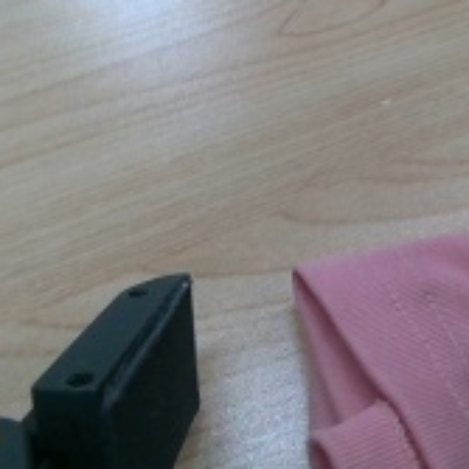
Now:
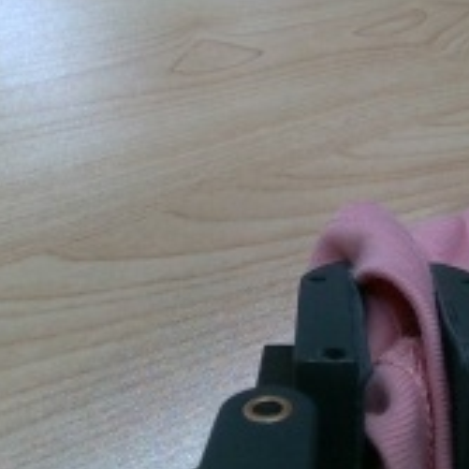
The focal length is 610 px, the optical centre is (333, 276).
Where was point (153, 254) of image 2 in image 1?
[259, 268]
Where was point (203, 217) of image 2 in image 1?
[317, 220]
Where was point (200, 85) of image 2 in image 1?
[313, 49]
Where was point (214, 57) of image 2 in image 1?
[330, 12]
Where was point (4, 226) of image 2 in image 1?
[96, 237]
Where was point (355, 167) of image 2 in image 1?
out of view
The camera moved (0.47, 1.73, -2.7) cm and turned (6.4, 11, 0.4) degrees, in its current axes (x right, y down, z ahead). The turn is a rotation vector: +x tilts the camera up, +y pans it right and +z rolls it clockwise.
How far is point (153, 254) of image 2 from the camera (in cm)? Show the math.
In image 1: (259, 268)
Lens distortion: small
Corrected for the turn = (259, 268) rotated by (-6.4, -11, -0.4) degrees = (135, 339)
Disparity in y = 339 − 254 = 85 px
Pixels from centre = 339 − 276 = 63 px
Depth = (focal length × move down − pixels from centre × move ahead) / disparity = (610 × 1.73 − 63 × (-2.7)) / 85 = (1055.3 − (-170.1)) / 85 = 1225.4 / 85 = 14.4 cm
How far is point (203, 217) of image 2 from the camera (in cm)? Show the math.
In image 1: (317, 220)
Lens distortion: small
Corrected for the turn = (317, 220) rotated by (-6.4, -11, -0.4) degrees = (198, 289)
Disparity in y = 289 − 217 = 72 px
Pixels from centre = 289 − 276 = 13 px
Depth = (focal length × move down − pixels from centre × move ahead) / disparity = (610 × 1.73 − 13 × (-2.7)) / 72 = (1055.3 − (-35.1)) / 72 = 1090.4 / 72 = 15.1 cm
